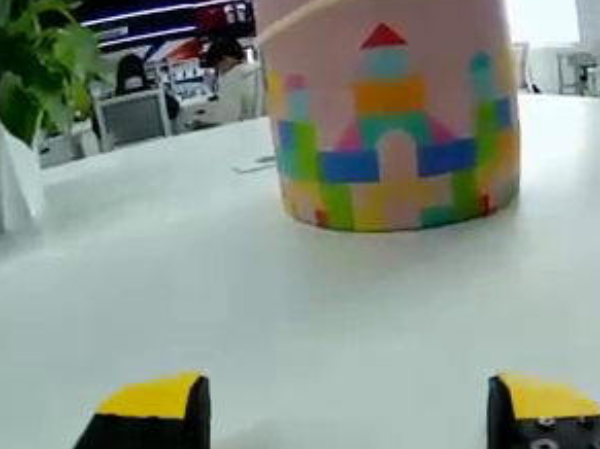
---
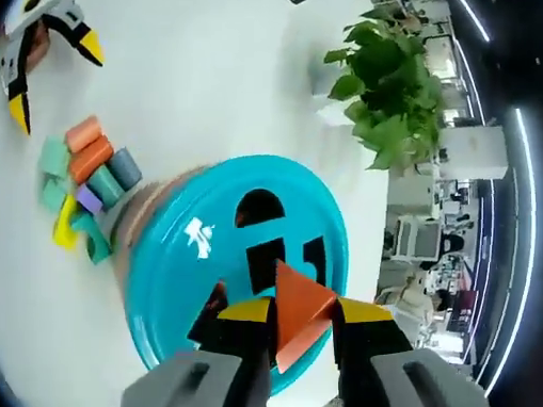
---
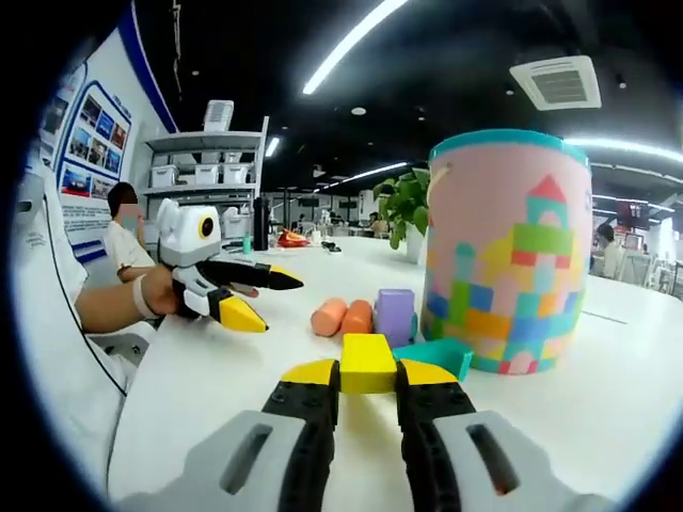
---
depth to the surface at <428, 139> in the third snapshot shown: 370 cm
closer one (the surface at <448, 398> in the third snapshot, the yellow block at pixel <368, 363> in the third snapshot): the surface at <448, 398> in the third snapshot
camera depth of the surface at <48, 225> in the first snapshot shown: 42 cm
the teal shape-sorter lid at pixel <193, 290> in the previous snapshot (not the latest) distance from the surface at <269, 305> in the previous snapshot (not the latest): 4 cm
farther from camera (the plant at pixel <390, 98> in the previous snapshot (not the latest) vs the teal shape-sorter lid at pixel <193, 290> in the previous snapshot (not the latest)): the plant
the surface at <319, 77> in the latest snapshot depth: 194 cm
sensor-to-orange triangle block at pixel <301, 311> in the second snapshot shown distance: 9 cm
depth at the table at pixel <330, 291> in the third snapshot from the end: 22 cm
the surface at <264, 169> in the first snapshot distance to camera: 50 cm
